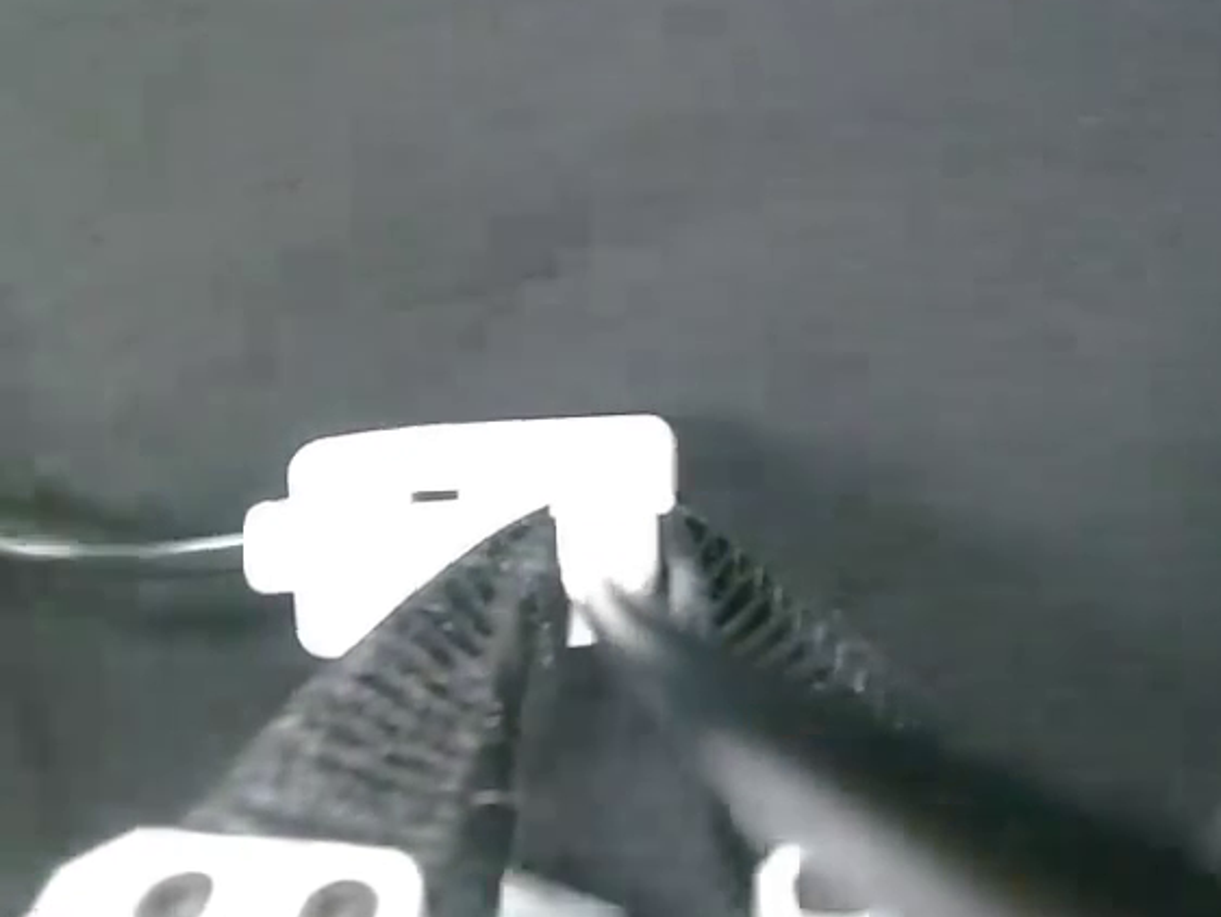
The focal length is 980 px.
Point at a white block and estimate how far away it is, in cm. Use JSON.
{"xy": [470, 507], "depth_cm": 13.1}
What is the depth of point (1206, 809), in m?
0.15
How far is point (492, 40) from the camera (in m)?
0.15
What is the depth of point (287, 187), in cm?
15.1
